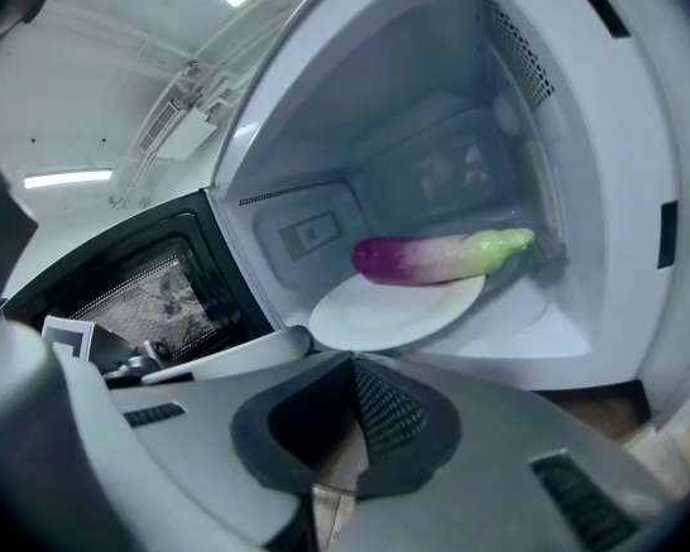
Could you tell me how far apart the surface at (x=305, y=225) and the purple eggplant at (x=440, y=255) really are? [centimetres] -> Around 23.6 cm.
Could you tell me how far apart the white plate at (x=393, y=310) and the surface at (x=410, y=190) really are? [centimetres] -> Around 25.4 cm.
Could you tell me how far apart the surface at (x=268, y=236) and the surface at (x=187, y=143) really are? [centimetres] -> Around 320.7 cm.
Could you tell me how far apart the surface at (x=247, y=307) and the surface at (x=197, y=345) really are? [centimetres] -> Around 8.1 cm.
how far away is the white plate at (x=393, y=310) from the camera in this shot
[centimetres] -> Around 14.9 cm.
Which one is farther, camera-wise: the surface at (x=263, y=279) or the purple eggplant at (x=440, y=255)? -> The surface at (x=263, y=279).
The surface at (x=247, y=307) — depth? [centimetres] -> Around 22.8 cm.
